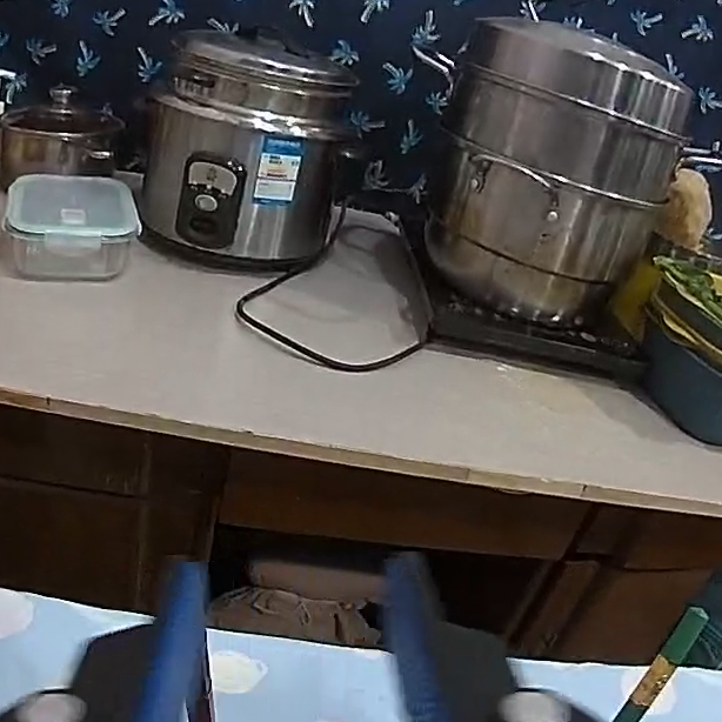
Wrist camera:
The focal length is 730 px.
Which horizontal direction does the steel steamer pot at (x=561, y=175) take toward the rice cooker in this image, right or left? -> left
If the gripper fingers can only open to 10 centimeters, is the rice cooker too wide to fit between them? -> yes
